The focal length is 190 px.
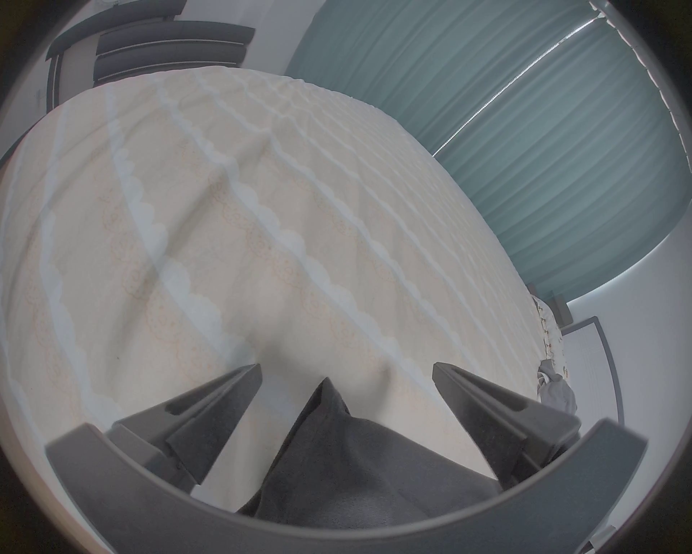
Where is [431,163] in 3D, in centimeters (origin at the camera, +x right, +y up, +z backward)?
(36.4, 47.8, -67.2)

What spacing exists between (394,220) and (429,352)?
16.5cm

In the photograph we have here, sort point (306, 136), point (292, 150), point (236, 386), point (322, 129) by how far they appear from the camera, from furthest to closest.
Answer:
point (322, 129) → point (306, 136) → point (292, 150) → point (236, 386)

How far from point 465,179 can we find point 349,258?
4.819 ft

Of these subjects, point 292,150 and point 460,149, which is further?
point 460,149

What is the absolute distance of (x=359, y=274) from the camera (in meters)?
0.16

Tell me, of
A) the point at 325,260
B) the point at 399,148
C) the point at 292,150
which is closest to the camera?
the point at 325,260

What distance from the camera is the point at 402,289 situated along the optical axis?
18.3cm

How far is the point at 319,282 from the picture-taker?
0.14 m

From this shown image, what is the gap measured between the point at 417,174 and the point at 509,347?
470 mm

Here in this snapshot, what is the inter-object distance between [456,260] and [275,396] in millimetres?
332

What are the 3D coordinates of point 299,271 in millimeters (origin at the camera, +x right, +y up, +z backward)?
(-32, 4, -130)

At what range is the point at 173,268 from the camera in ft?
0.28

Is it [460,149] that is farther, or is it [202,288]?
[460,149]

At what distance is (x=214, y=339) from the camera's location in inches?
3.33

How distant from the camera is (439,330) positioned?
0.19 metres

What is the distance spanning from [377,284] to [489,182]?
58.74 inches

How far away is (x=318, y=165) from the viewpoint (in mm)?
204

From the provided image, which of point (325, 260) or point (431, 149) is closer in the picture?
point (325, 260)

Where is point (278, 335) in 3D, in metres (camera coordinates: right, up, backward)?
(-0.040, -0.034, -0.104)

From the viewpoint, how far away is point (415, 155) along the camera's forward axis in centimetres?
56.4

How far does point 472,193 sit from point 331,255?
1498 millimetres

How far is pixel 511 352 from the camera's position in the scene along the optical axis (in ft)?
1.02
